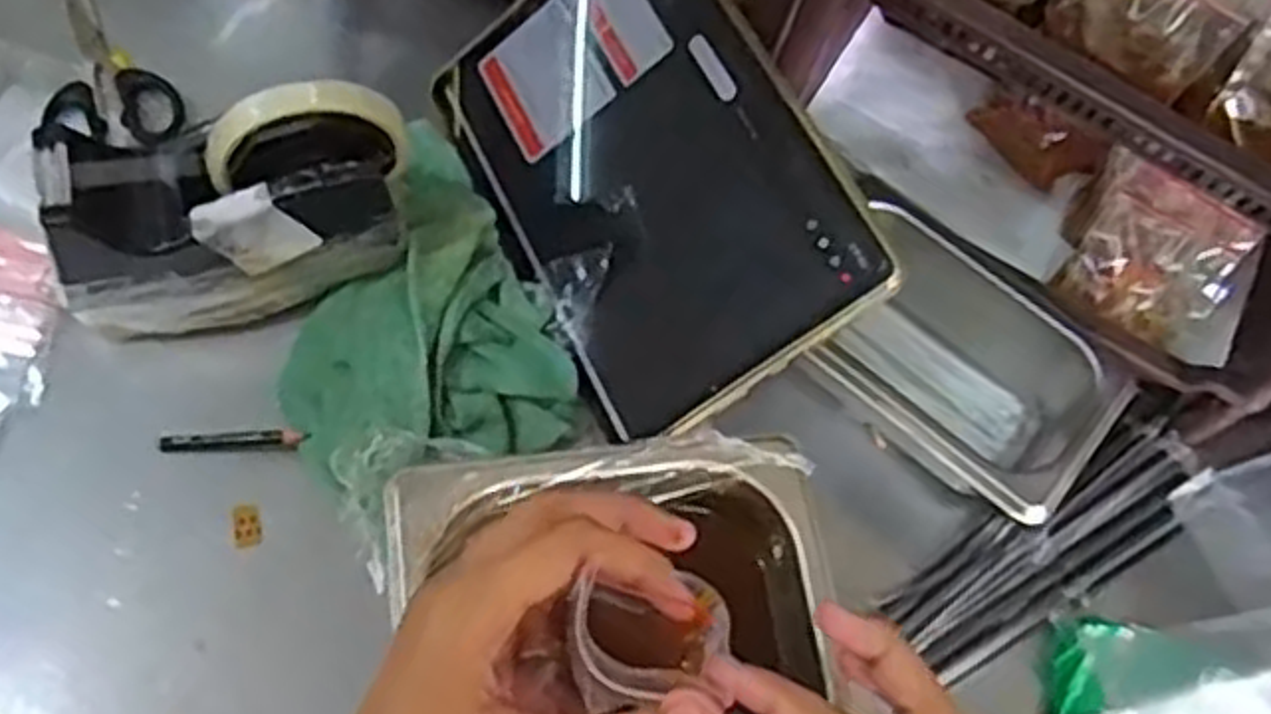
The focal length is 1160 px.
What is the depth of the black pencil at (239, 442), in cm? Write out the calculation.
Edges: (157, 443), (304, 438)
Physical size across the view ≈ 7.2 cm
Size in the image = √((304 - 157)² + (443 - 438)²) = 147 px
Distance from the camera = focal length · physical size / size in the image = 1160 · 7.2 / 147 = 56.8 cm
